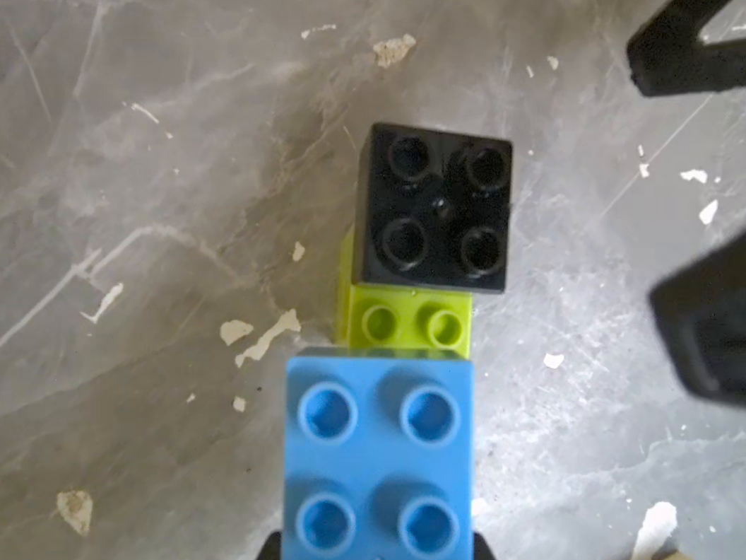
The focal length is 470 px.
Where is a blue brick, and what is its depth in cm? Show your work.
Pixel: (378, 539)
Endpoints: (283, 538), (471, 541)
Size in pixels = sqrt((471 - 283)**2 + (541 - 538)**2) = 188 px
Actual size ~ 3.1 cm
Distance = focal length * actual size / size in pixels = 470 * 3.1 / 188 = 7.8 cm
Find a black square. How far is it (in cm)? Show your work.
Pixel: (434, 191)
Endpoints: (357, 202), (509, 214)
Size in pixels = sqrt((509 - 357)**2 + (214 - 202)**2) = 152 px
Actual size ~ 3.6 cm
Distance = focal length * actual size / size in pixels = 470 * 3.6 / 152 = 11.1 cm
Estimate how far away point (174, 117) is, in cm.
14.8
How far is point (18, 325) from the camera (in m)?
0.14
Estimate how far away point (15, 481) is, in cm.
13.7
